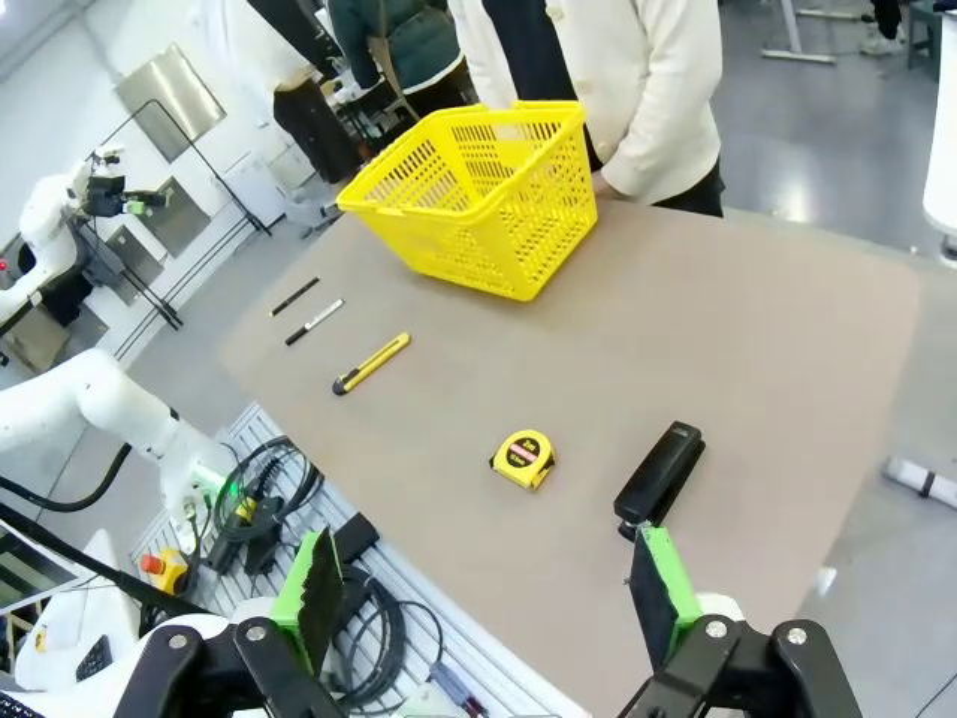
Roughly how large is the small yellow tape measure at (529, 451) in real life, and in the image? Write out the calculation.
True size ≈ 6.4 cm
Edges: (510, 481), (542, 432)
Apparent size = √((542 − 510)² + (481 − 432)²) = 59 px
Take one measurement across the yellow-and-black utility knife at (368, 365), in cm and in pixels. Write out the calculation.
True size ≈ 14.7 cm
Edges: (333, 392), (410, 335)
Apparent size = √((410 − 333)² + (392 − 335)²) = 96 px
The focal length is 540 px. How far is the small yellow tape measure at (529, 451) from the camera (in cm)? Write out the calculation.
Depth = focal length × true size ÷ apparent size = 540 × 6.4 ÷ 59 = 58.6 cm
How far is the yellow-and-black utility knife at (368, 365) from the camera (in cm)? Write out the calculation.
Depth = focal length × true size ÷ apparent size = 540 × 14.7 ÷ 96 = 82.7 cm
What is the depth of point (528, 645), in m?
0.459
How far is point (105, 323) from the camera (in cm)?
363.2
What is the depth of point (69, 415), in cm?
77.0
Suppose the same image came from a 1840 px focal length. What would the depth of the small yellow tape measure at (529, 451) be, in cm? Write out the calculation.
Depth = focal length × true size ÷ apparent size = 1840 × 6.4 ÷ 59 = 199.6 cm
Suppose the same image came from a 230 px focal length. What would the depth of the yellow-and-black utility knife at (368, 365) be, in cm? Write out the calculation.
Depth = focal length × true size ÷ apparent size = 230 × 14.7 ÷ 96 = 35.2 cm
